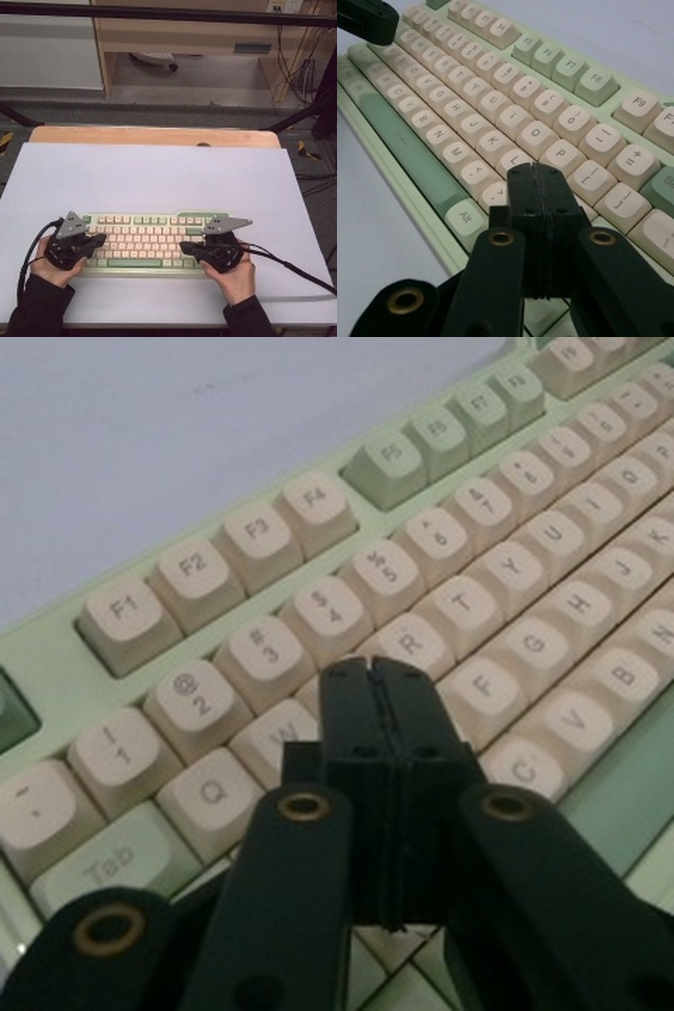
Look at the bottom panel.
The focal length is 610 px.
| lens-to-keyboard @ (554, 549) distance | 16 centimetres |
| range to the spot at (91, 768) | 12 centimetres |
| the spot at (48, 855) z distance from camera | 11 centimetres |
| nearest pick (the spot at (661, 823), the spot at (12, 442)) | the spot at (661, 823) |
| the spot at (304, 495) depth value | 16 centimetres |
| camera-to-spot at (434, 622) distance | 15 centimetres |
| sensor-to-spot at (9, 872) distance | 11 centimetres |
